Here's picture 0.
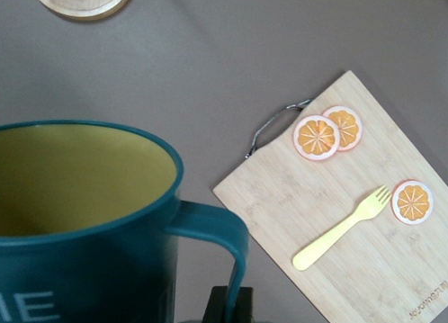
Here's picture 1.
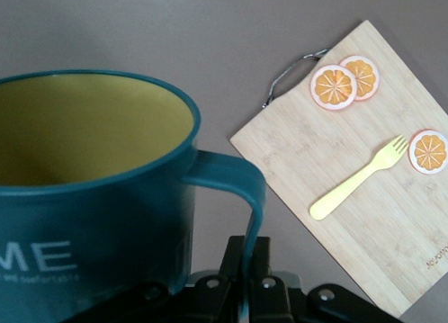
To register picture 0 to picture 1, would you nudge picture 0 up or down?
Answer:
up
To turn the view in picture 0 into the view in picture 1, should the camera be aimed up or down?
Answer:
down
